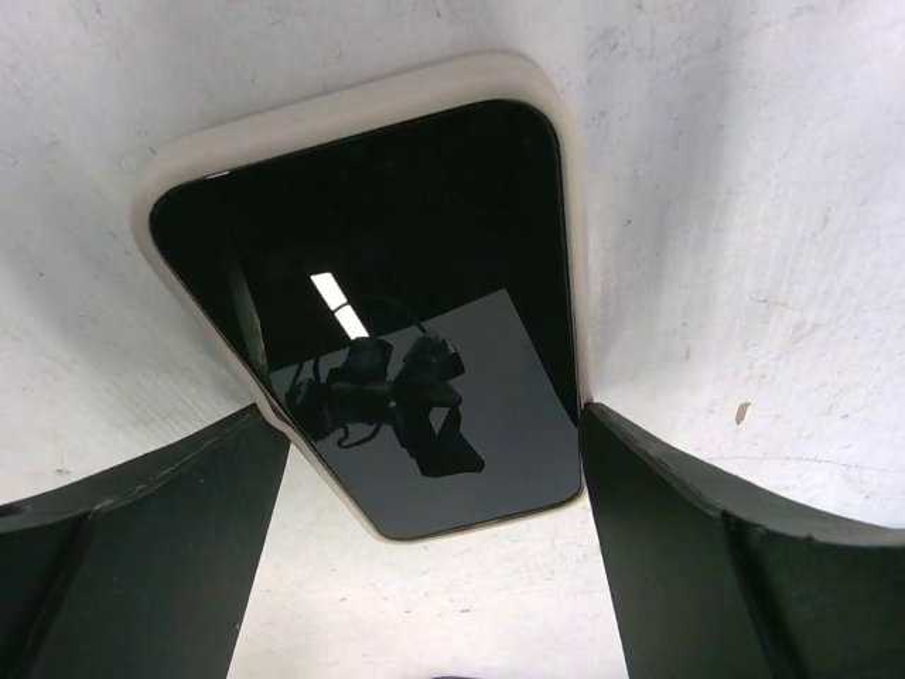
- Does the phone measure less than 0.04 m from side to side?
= no
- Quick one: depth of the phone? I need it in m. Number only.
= 0.102
